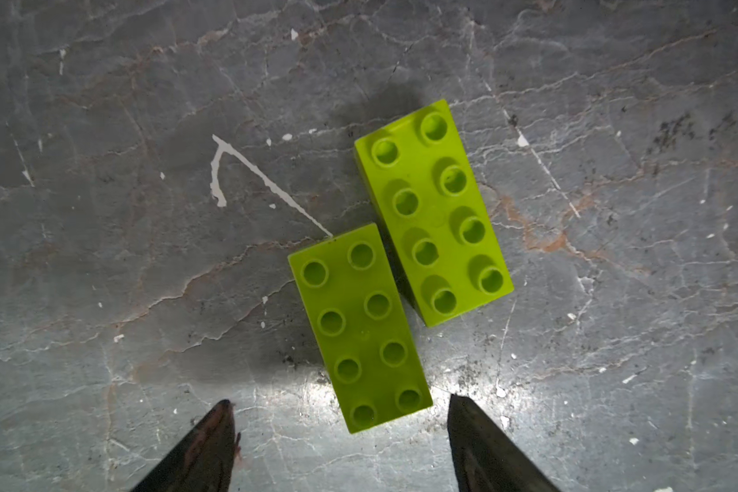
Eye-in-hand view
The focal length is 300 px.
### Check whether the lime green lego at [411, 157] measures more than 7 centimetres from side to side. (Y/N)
N.

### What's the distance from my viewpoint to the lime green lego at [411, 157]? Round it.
Approximately 10 centimetres.

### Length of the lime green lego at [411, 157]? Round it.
Approximately 6 centimetres.

